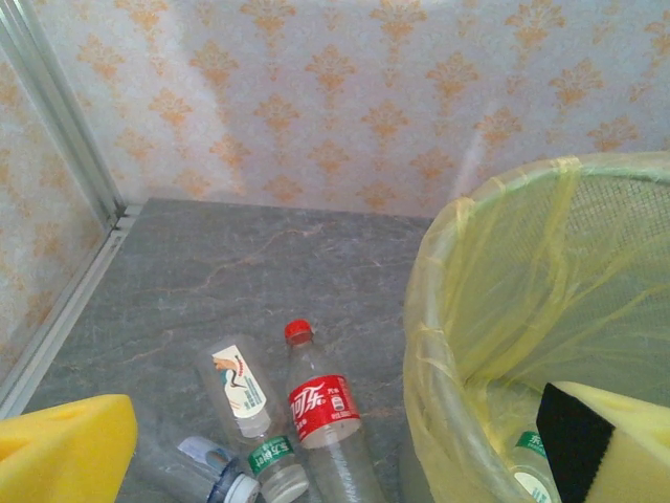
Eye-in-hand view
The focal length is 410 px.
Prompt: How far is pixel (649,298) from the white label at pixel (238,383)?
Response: About 35.8 cm

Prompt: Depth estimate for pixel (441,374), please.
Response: About 16.4 cm

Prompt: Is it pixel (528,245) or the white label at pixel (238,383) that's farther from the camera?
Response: The white label at pixel (238,383)

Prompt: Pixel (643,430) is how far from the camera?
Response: About 6.7 cm

